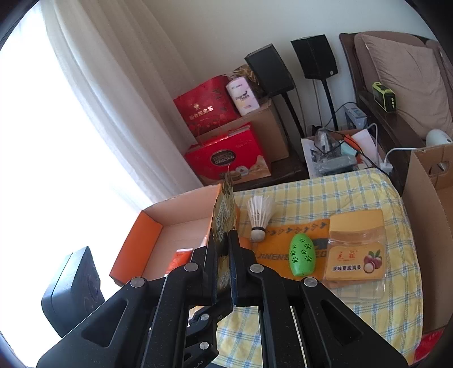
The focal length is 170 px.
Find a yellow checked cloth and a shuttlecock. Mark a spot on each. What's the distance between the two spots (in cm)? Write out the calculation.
Yellow checked cloth: at (305, 201), depth ≈ 33.8 cm
Shuttlecock: at (260, 206), depth ≈ 32.0 cm
Offset across the image ≈ 10.6 cm
Depth offset = 33.8 − 32.0 = 1.8 cm
Total distance = √(offset across the image² + depth offset²) = √(10.6² + 1.8²) = 10.8 cm
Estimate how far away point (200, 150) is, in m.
0.730
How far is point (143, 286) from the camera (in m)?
0.062
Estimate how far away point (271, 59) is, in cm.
55.5
